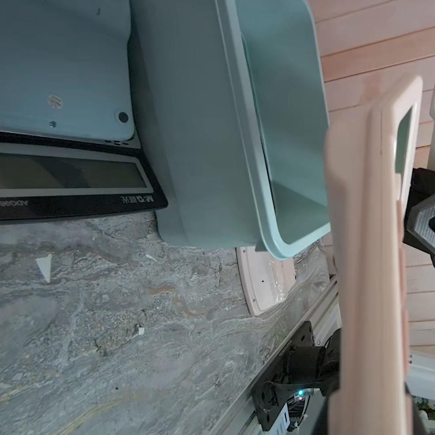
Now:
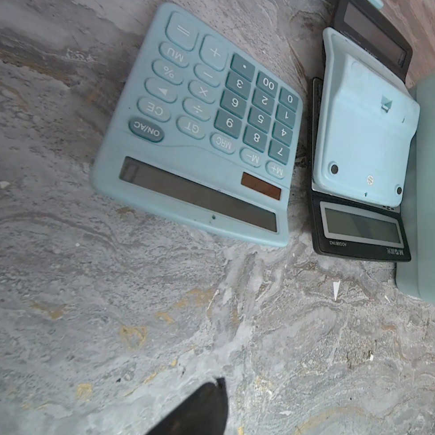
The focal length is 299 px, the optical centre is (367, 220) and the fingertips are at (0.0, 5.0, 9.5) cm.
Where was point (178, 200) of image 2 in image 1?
out of view
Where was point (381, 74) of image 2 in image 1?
out of view
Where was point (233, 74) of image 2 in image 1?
out of view
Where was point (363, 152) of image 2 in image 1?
[22, 58]
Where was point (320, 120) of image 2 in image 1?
out of view
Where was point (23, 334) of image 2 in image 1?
out of view
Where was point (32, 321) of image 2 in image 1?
out of view
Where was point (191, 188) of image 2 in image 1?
out of view
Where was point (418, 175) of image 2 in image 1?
[154, 96]
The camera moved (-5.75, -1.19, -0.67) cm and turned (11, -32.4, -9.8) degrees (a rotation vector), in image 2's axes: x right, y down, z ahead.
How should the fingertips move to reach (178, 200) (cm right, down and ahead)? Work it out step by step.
Same point in image 1: out of view, so can't triangulate
Depth ~ 17.6 cm
Right of the camera = (x - centre x) * depth / focal length = (178 - 367) * 17.6 / 299 = -11.1 cm
Down from the camera = (y - centre y) * depth / focal length = (200 - 220) * 17.6 / 299 = -1.2 cm
Offset = (right, down, depth) - fingertips = (-11.1, -1.2, 17.6) - (0.0, 5.0, 9.5) = (-11.1, -6.2, 8.1) cm
Between the fingers? no
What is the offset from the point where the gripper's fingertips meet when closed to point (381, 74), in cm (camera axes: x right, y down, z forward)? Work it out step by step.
Same point in image 1: out of view, so can't triangulate
Depth ~ 28.4 cm
Right of the camera ~ 1.3 cm
Down from the camera ~ -13.0 cm
Offset = (right, down, depth) - fingertips = (1.3, -13.0, 28.4) - (0.0, 5.0, 9.5) = (1.3, -18.0, 18.9) cm
Between the fingers? no
